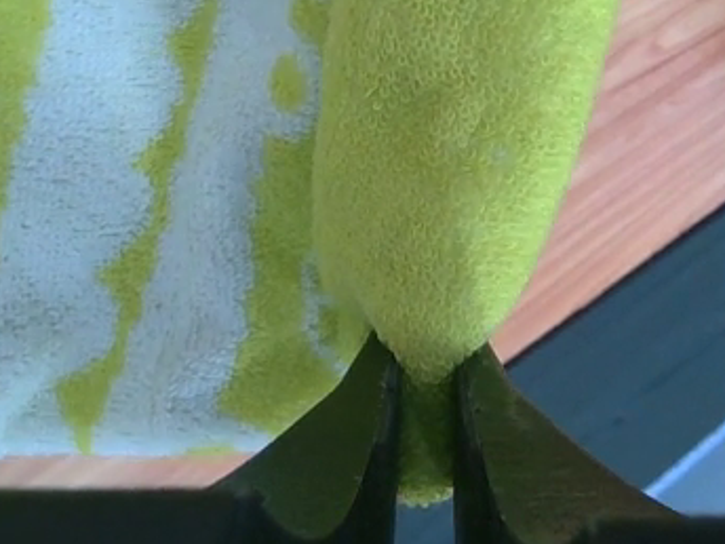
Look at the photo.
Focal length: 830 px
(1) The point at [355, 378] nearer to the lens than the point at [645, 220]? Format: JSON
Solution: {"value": true}
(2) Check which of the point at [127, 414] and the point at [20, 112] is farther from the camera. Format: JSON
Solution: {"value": "point at [127, 414]"}
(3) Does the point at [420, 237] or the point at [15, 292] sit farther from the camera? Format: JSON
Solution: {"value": "point at [15, 292]"}
